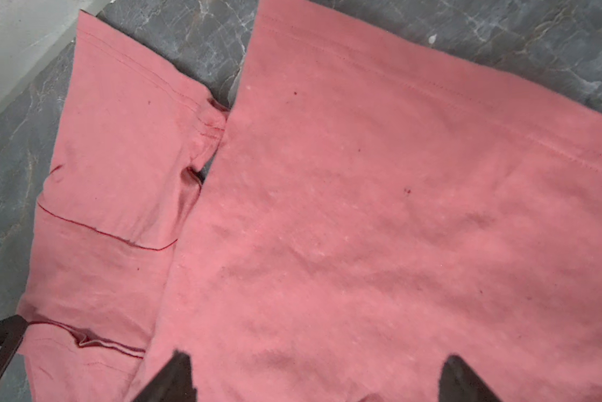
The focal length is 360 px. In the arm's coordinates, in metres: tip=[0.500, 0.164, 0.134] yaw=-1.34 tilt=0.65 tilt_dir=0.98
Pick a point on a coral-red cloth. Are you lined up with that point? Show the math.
Coral-red cloth: pixel (427, 211)
Spot straight below the gripper: (412, 259)
Gap right in the image ≈ 0.009 m
Gap up in the image ≈ 0.026 m
Image right, in the arm's axes = (cos(yaw), sin(yaw)) = (cos(-1.34), sin(-1.34)) = (0.229, -0.973)
Image up, in the arm's axes = (-sin(yaw), cos(yaw)) = (0.973, 0.229)
Move = gap right · image right + gap up · image up = 0.009 · (0.229, -0.973) + 0.026 · (0.973, 0.229) = (0.027, -0.003) m
Goal = tip + move = (0.500, 0.164) + (0.027, -0.003) = (0.527, 0.161) m
Distance to move = √(0.027² + (-0.003)²) = 0.027 m
Lined up (within 0.02 m)? 0.027 ≥ 0.02, so no
